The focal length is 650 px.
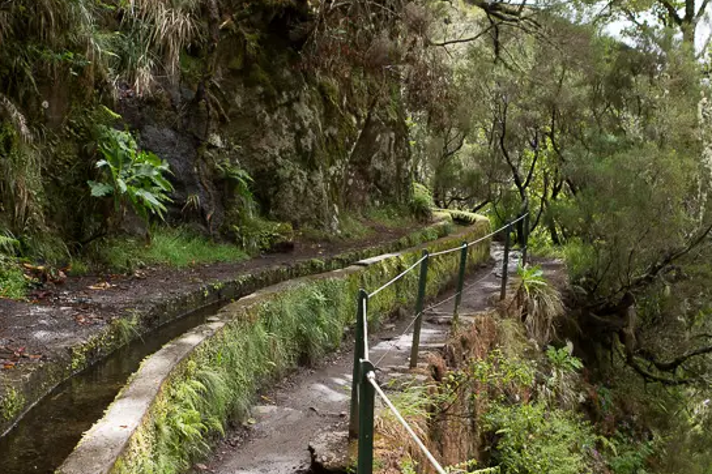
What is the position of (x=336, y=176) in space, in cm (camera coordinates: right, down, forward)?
(-43, -124, 1348)

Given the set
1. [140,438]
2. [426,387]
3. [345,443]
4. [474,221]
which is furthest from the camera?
[474,221]

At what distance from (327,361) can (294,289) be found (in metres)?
0.89

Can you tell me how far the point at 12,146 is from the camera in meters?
6.88

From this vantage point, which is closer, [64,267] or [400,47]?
[64,267]

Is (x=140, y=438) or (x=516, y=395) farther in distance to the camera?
(x=516, y=395)

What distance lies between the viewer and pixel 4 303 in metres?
5.82

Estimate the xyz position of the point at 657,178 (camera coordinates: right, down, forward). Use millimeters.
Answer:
(4759, -934, 10896)

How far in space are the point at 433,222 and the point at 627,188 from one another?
23.0 ft

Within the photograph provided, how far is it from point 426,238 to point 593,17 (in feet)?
18.1

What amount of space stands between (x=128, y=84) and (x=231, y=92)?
2157 millimetres

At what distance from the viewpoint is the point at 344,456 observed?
420cm

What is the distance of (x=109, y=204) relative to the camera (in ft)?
26.2

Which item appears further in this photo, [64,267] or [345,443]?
[64,267]

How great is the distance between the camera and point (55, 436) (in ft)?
12.7

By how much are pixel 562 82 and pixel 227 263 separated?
9529 millimetres

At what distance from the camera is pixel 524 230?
13730 millimetres

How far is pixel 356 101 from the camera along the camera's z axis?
15001 millimetres

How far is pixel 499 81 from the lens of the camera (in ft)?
58.8

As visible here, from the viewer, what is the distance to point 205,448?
4441 millimetres

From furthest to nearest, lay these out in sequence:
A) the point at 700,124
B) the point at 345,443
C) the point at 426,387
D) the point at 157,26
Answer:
the point at 700,124, the point at 157,26, the point at 426,387, the point at 345,443

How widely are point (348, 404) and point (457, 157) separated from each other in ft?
69.6

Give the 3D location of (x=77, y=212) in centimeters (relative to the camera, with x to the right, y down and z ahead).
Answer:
(-350, -31, 790)
